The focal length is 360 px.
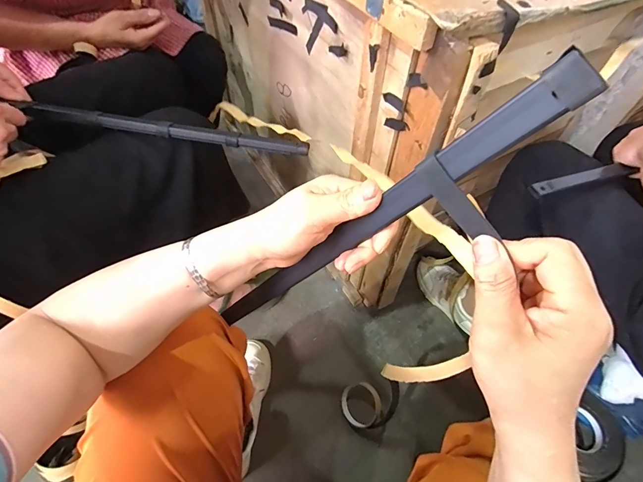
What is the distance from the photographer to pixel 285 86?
71.5cm

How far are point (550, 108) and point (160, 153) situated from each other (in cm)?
44.1

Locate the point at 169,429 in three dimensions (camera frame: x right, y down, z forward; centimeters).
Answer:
(-14.2, 17.7, 33.3)

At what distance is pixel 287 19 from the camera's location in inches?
23.26

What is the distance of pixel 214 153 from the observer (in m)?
0.503

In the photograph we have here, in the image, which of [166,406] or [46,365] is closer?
[46,365]

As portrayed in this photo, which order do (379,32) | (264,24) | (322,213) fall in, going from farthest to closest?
(264,24)
(379,32)
(322,213)

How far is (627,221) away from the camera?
479mm

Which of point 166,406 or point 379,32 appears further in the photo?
point 379,32

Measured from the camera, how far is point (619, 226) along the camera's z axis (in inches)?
18.76

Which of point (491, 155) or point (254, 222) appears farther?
point (254, 222)

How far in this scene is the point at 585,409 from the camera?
0.719 m

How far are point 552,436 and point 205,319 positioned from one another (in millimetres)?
297

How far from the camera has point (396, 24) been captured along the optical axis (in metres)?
0.368

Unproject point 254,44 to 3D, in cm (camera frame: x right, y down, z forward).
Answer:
(-14.6, -42.7, 77.1)

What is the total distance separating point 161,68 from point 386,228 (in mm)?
617

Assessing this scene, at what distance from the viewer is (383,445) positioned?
2.201ft

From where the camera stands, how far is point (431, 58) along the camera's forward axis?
1.230 ft

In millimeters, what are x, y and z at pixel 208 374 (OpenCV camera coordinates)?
(-112, 133, 353)

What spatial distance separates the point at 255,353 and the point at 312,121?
0.473m

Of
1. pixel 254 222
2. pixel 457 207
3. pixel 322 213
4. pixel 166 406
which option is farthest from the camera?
pixel 166 406

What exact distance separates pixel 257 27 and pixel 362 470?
87.9cm

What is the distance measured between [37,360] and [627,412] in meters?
0.975
